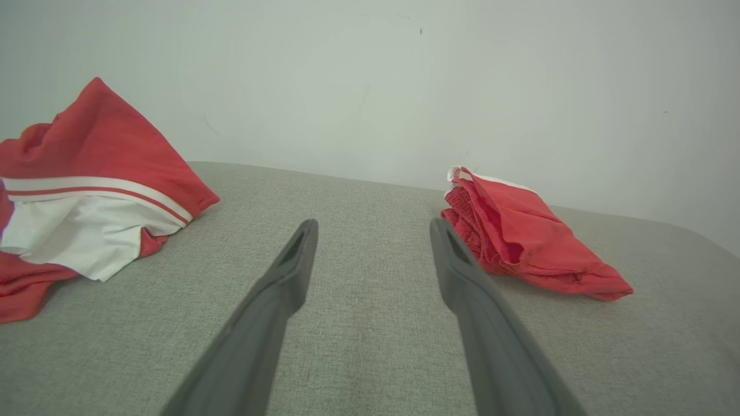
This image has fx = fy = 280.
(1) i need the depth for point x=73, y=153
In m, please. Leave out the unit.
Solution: 0.226
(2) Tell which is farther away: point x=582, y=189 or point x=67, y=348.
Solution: point x=582, y=189
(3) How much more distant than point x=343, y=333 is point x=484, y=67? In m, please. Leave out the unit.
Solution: 0.327
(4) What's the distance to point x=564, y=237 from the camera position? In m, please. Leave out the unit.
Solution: 0.295
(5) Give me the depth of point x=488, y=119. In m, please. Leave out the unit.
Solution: 0.583
